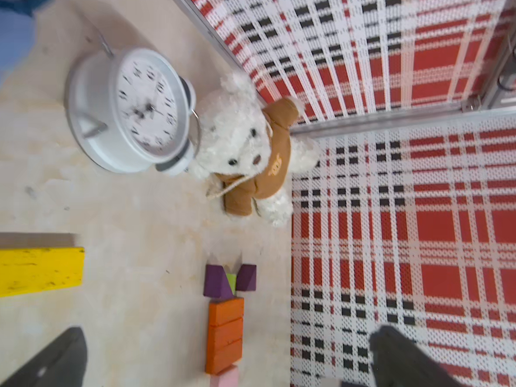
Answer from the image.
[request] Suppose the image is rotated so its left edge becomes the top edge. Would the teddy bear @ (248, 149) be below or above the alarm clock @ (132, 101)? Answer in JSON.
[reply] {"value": "below"}
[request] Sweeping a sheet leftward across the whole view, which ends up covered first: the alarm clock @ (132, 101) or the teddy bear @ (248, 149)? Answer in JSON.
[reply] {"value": "the teddy bear"}
